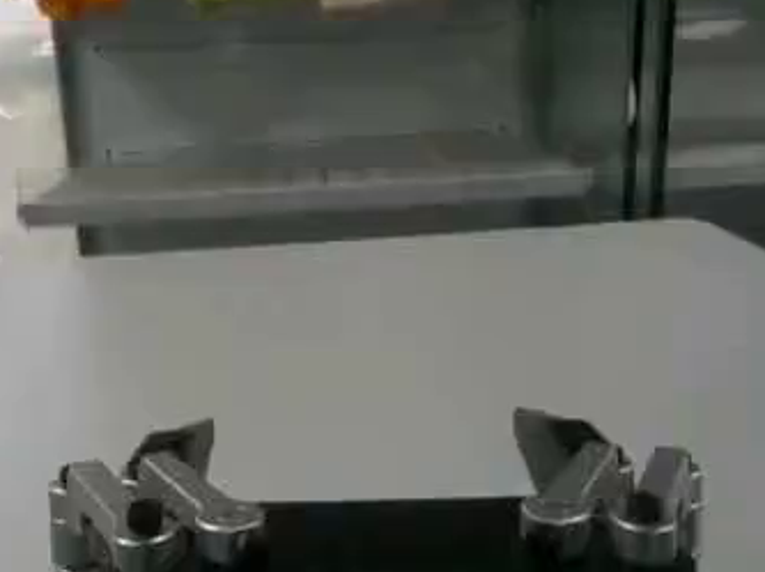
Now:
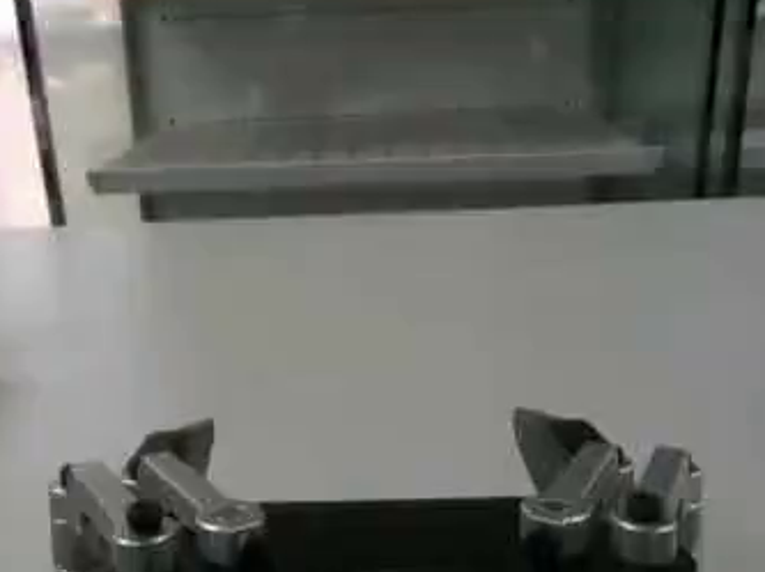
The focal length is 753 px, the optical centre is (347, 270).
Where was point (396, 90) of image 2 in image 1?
[333, 118]
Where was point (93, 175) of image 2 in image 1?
[24, 208]
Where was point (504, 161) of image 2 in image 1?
[439, 186]
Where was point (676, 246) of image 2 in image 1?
[592, 270]
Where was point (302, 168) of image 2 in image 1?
[237, 198]
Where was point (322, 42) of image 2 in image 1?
[258, 71]
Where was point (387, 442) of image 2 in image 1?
[287, 484]
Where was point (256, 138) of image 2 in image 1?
[192, 168]
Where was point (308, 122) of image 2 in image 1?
[246, 151]
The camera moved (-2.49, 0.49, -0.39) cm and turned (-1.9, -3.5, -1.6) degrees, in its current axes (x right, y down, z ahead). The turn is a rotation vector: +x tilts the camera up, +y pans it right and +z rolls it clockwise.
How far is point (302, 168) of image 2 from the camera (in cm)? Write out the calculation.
Same point in image 1: (237, 198)
Lens distortion: small
Corrected for the turn = (237, 198) rotated by (1.9, 3.5, 1.6) degrees = (286, 171)
Disparity in x = 286 - 302 = -16 px
Pixels from centre = 286 - 347 = -61 px
Depth = (focal length · move right - pixels from centre · move ahead) / disparity = (753 · (-2.49) - (-61) · (-0.39)) / (-16) = (-1874.97 - 23.79) / (-16) = -1898.76 / (-16) = 118.7 cm
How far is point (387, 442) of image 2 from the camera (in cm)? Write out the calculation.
Same point in image 1: (287, 484)
Lens distortion: small
Corrected for the turn = (287, 484) rotated by (1.9, 3.5, 1.6) degrees = (328, 456)
Disparity in x = 328 - 387 = -59 px
Pixels from centre = 328 - 347 = -19 px
Depth = (focal length · move right - pixels from centre · move ahead) / disparity = (753 · (-2.49) - (-19) · (-0.39)) / (-59) = (-1874.97 - 7.41) / (-59) = -1882.38 / (-59) = 31.9 cm
